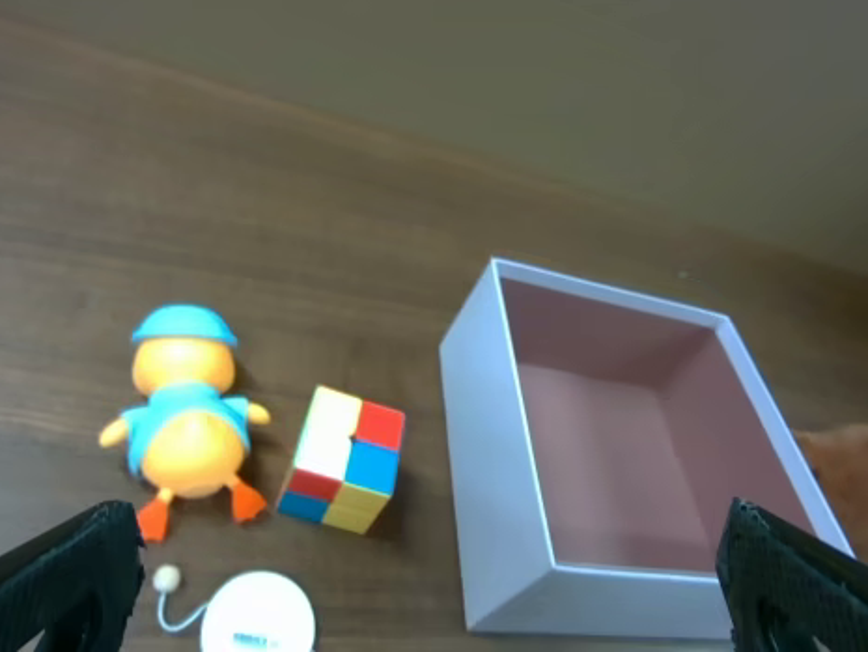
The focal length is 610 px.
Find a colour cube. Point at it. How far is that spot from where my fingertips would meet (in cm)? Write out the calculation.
Where the fingertips would meet: pixel (426, 532), depth ≈ 9.5 cm
Colour cube: pixel (338, 490), depth ≈ 29.3 cm
Forward = object depth − fingertip depth = 29.3 − 9.5 = 19.8 cm
Right of the fingertips ≈ -4.4 cm
Down from the fingertips ≈ 5.0 cm
Distance = √(forward² + right² + down²) = √(19.8² + (-4.4)² + 5.0²) = 20.9 cm
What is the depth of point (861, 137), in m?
0.651
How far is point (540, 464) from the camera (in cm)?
40.3
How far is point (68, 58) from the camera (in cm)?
49.9
